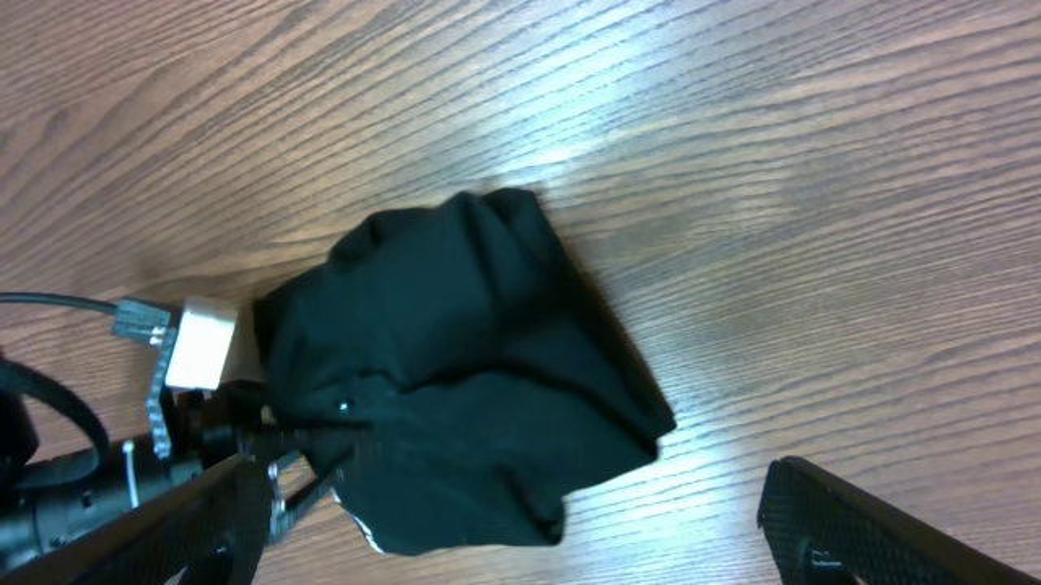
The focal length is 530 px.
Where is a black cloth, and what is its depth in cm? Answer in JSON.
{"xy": [443, 342], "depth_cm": 30.4}
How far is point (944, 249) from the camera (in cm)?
27.5
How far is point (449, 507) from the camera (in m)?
0.339
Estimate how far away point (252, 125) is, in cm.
32.1
